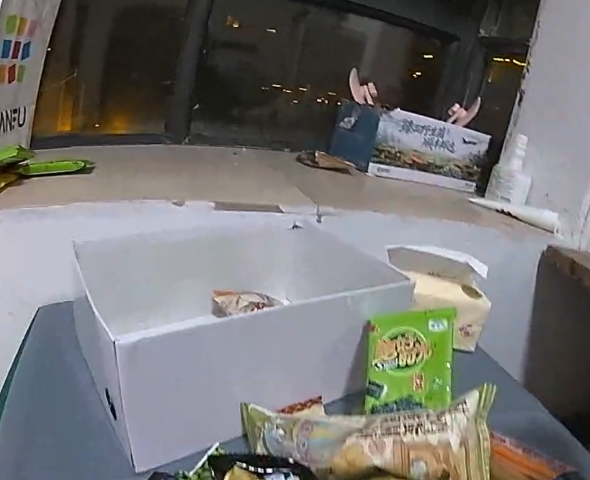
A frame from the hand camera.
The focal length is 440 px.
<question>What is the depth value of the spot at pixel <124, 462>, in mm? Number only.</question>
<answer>290</answer>
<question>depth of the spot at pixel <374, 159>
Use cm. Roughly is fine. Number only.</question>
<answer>91</answer>
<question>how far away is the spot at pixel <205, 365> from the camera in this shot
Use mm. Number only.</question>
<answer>290</answer>
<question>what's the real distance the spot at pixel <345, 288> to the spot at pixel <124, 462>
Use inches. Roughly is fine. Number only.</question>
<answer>12</answer>
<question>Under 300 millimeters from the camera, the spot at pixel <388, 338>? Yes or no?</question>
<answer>No</answer>
